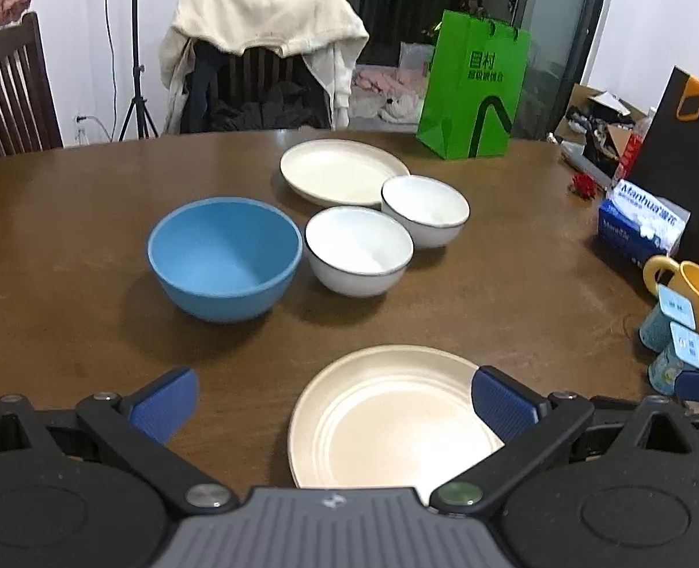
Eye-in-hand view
Question: How much more distant than the surface at (x=590, y=319) is the surface at (x=240, y=196)? Roughly is fine.
Answer: about 9 centimeters

Question: How much more distant than the surface at (x=154, y=455) is the surface at (x=375, y=49)? Roughly is fine.
Answer: about 349 centimeters

Question: How much more distant than the surface at (x=487, y=439) is the surface at (x=354, y=312)? Roughly is fine.
Answer: about 10 centimeters

